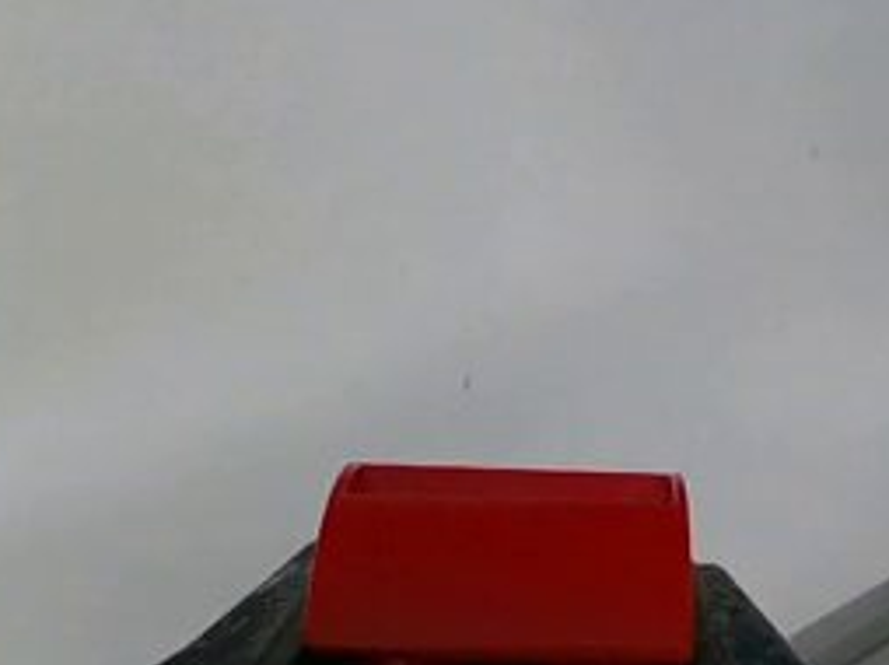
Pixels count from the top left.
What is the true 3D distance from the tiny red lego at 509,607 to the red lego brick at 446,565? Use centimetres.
0.7 cm

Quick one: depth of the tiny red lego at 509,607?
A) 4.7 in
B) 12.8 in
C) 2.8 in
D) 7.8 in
A

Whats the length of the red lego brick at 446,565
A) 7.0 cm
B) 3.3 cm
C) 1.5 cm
B

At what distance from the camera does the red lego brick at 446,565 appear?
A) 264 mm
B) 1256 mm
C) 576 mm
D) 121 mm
D

